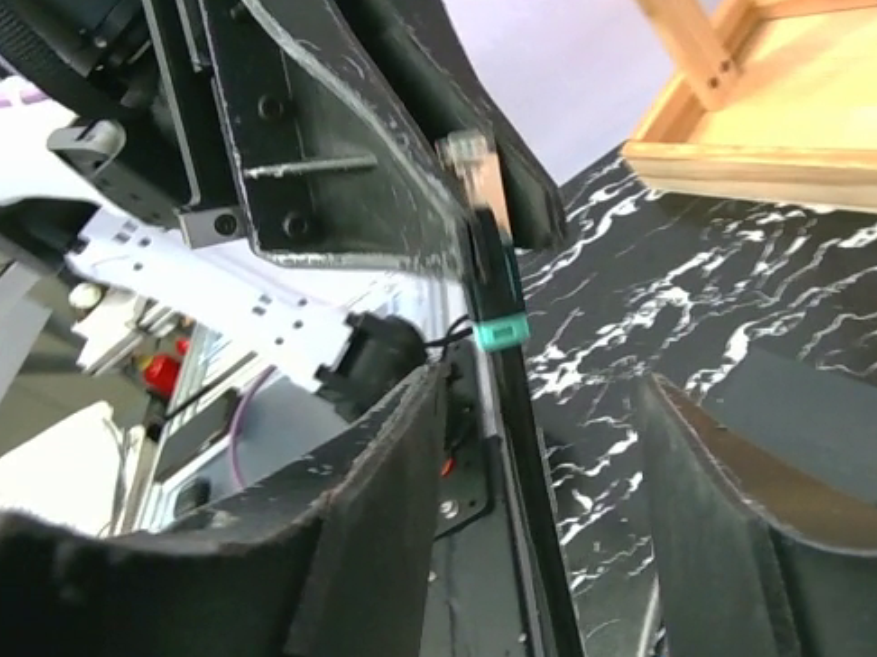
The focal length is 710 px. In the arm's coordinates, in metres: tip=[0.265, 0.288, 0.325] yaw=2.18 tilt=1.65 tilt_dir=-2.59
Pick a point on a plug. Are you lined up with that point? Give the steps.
Plug: at (473, 179)
Where the gripper would land if lowered straight down: (534, 383)
Gap right in the image ≈ 0.009 m, after correcting for the viewing angle (in raw pixels, the point is left of the landing spot)
Gap up in the image ≈ 0.024 m
Image right, in the arm's axes = (cos(yaw), sin(yaw)) = (cos(2.18), sin(2.18)) = (-0.572, 0.820)
Image up, in the arm's axes = (-sin(yaw), cos(yaw)) = (-0.820, -0.572)
Move = gap right × image right + gap up × image up = 0.009 × (-0.572, 0.820) + 0.024 × (-0.820, -0.572) = (-0.025, -0.006) m
New position = tip + move = (0.265, 0.288) + (-0.025, -0.006) = (0.240, 0.282) m
Distance to move = √((-0.025)² + (-0.006)²) = 0.026 m
Lined up (within 0.02 m)? 0.026 ≥ 0.02, so no
